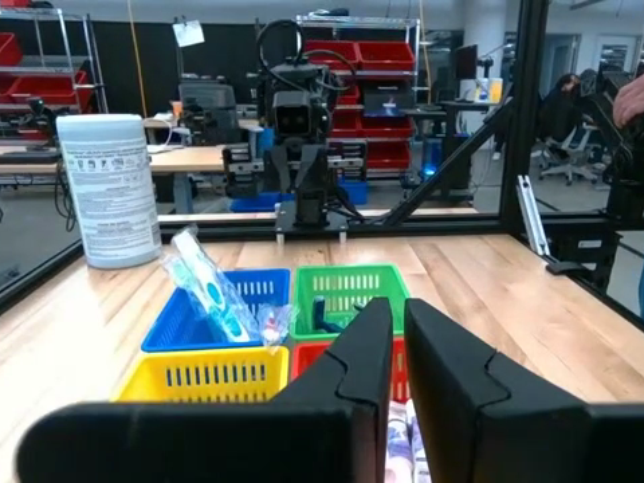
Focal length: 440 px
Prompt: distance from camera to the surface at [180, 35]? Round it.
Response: I'd say 3.90 meters.

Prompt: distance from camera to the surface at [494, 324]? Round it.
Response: I'd say 0.47 meters.

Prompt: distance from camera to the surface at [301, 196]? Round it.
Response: I'd say 0.74 meters.

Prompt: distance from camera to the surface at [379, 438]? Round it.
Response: I'd say 0.06 meters.

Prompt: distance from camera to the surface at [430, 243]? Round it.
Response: I'd say 0.72 meters.

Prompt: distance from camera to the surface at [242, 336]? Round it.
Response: I'd say 0.38 meters.

